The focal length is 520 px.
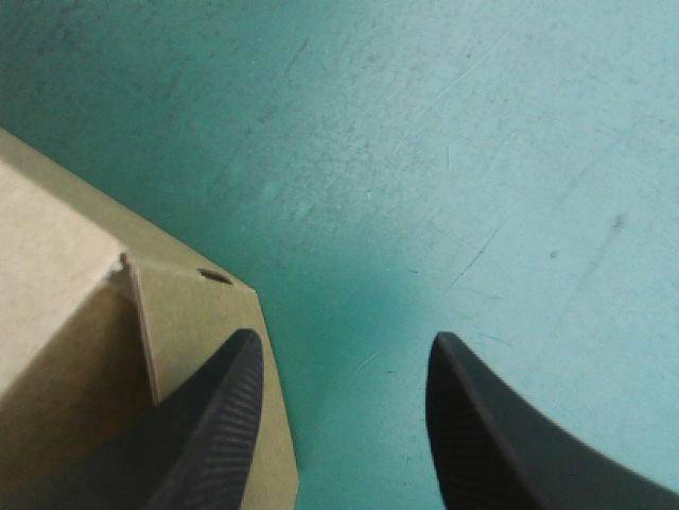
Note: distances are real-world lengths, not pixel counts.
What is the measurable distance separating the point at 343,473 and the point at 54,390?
0.671 ft

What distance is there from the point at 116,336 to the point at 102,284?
14 mm

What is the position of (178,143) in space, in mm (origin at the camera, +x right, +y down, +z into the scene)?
(-88, -48, 289)

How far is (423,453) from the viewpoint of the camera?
278 mm

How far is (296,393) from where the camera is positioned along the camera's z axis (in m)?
0.282

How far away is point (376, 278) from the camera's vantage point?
0.282m

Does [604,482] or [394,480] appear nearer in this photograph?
[604,482]

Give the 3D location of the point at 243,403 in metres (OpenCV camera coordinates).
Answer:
(-0.018, 0.033, 0.102)

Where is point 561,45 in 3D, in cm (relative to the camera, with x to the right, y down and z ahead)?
(11.9, -9.8, 28.1)

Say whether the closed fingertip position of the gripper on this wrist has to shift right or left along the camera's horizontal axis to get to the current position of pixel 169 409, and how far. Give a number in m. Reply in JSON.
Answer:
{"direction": "left", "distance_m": 0.028}

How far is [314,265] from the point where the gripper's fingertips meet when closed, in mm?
162

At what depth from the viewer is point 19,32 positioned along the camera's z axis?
295 mm

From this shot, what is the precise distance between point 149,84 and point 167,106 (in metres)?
0.016

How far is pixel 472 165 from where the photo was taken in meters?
0.281

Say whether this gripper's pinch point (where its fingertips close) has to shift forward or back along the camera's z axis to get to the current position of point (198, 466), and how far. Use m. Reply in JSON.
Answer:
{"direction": "back", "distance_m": 0.049}

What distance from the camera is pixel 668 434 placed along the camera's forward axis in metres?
0.272

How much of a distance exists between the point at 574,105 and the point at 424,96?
79 mm

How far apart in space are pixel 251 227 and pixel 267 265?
0.072 feet

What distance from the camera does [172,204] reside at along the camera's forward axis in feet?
0.944

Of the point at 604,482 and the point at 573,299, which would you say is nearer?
the point at 604,482

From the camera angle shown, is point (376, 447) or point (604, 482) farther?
point (376, 447)

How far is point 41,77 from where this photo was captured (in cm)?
29.4

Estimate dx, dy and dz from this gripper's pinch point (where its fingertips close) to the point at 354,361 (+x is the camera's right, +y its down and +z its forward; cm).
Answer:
(0.8, 3.8, 15.9)

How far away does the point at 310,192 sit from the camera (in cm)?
28.4

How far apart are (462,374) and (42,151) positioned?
27.8cm
